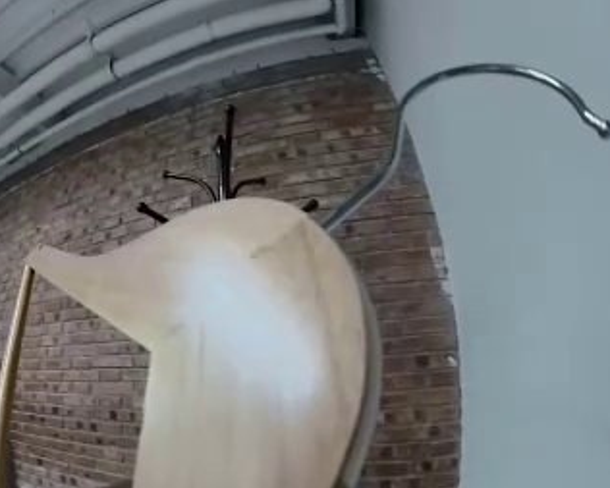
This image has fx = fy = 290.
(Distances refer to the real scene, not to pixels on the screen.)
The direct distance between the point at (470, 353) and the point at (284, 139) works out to 991 millimeters.
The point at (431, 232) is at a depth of 1040 millimeters.
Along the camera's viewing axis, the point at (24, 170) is 1358 millimeters out.
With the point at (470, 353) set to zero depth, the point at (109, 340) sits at 128 millimeters.
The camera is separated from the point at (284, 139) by 1210 millimeters.
